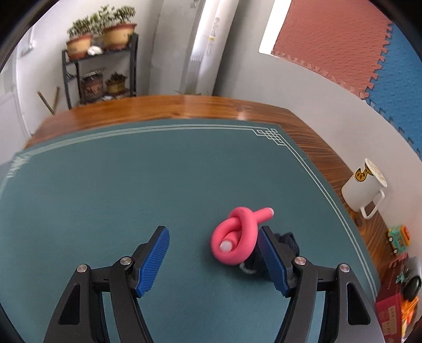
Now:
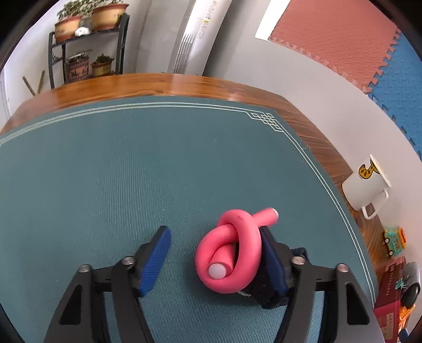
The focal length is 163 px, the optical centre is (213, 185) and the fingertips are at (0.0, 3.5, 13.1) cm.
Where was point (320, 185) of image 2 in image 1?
[318, 190]
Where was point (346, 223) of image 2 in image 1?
[343, 223]
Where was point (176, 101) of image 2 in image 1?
[188, 123]
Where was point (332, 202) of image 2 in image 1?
[330, 205]
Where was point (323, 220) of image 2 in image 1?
[319, 220]
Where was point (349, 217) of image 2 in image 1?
[347, 217]
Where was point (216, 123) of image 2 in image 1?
[225, 142]
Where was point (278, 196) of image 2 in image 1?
[279, 200]
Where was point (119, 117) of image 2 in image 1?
[134, 139]
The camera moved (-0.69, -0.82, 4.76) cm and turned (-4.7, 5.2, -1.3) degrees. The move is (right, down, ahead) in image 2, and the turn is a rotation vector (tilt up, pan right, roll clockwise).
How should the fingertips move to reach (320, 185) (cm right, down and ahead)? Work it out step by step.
Match in image 1: (318, 190)
Lens distortion: significant, but it mostly cancels in the depth
Corrected for the turn = (318, 190) rotated by (4.7, -5.2, 1.3) degrees = (298, 179)
Shift in x = 298 - 320 = -22 px
Pixels from centre = 298 - 213 = 85 px
Depth = (focal length × move right - pixels from centre × move ahead) / shift = (163 × (-0.69) - 85 × 4.76) / (-22) = (-112.47 - 404.6) / (-22) = -517.07 / (-22) = 23.5 cm
Right of the camera ≈ 18.4 cm
Down from the camera ≈ 0.0 cm
Offset = (right, down, depth) - fingertips = (18.4, 0.0, 23.5) - (0.0, 3.5, 13.1) = (18.4, -3.5, 10.4) cm
Between the fingers? no
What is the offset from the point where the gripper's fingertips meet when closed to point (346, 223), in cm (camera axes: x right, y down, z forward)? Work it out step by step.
Match in image 1: (343, 223)
Lens distortion: too large to triangulate
Depth ≈ 20.3 cm
Right of the camera ≈ 23.0 cm
Down from the camera ≈ 6.6 cm
Offset = (right, down, depth) - fingertips = (23.0, 6.6, 20.3) - (0.0, 3.5, 13.1) = (23.0, 3.1, 7.2) cm
Between the fingers? no
